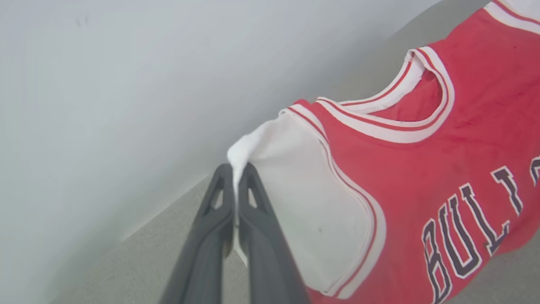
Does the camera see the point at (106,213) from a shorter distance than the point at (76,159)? no
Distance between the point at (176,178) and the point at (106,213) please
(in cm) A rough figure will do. about 17cm
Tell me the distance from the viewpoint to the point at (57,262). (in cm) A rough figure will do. about 59cm
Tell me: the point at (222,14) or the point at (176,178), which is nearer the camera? the point at (222,14)
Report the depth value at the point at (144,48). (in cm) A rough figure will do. about 45cm
